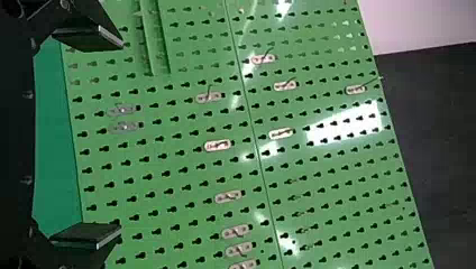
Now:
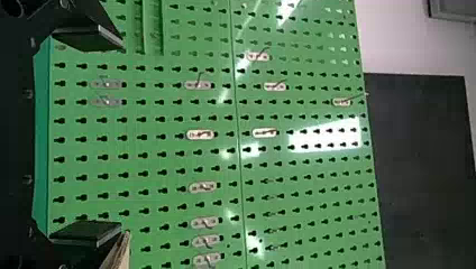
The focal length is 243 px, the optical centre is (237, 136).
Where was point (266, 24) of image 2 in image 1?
[266, 24]
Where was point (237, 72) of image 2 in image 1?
[245, 78]
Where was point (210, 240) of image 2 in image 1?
[243, 248]
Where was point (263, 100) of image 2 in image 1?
[275, 101]
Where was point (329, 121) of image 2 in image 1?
[345, 111]
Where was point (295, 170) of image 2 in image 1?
[318, 166]
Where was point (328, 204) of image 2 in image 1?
[357, 196]
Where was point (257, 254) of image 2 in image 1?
[293, 256]
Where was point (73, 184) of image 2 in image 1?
[105, 210]
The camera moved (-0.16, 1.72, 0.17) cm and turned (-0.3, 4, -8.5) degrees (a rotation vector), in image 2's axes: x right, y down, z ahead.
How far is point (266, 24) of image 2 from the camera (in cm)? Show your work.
Same point in image 1: (266, 24)
Lens distortion: small
Without the rotation = (266, 24) rotated by (0.3, -4, 8.5) degrees = (265, 28)
Shift in y = 28 - 24 = 4 px, too small to triangulate
Depth by eye: about 92.0 cm
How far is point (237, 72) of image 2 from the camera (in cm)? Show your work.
Same point in image 1: (245, 78)
Lens distortion: small
Without the rotation = (245, 78) rotated by (0.3, -4, 8.5) degrees = (237, 77)
Shift in y = 77 - 72 = 5 px, too small to triangulate
Depth by eye: about 86.7 cm
